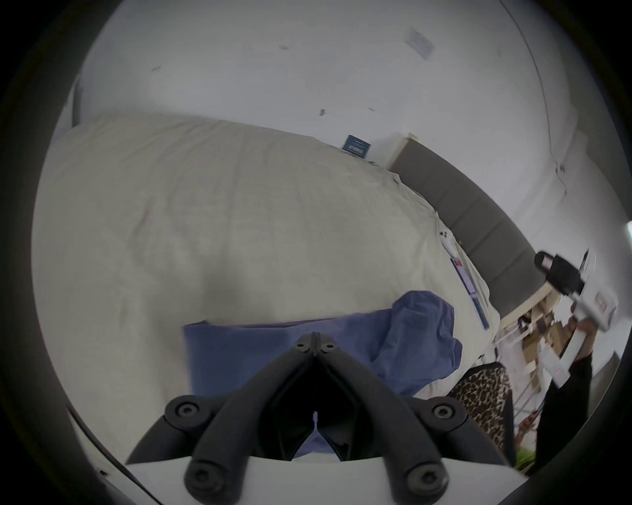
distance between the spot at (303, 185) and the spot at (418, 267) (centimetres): 38
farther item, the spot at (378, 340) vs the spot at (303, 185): spot at (303, 185)
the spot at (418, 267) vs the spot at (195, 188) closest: spot at (195, 188)
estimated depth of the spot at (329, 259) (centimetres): 33
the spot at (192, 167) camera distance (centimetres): 33
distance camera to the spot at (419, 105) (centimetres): 88
